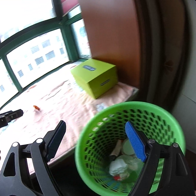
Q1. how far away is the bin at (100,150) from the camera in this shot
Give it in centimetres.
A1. 28.9

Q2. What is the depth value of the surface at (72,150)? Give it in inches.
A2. 9.2

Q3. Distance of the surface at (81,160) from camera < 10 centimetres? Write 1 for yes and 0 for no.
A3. 0

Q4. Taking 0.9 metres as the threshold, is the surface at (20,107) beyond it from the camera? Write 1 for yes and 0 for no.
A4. 0

